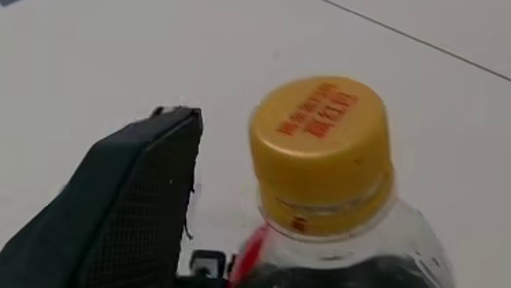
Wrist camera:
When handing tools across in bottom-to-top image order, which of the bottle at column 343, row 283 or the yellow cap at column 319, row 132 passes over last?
The yellow cap
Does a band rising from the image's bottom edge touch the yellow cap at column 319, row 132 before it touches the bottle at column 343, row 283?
No
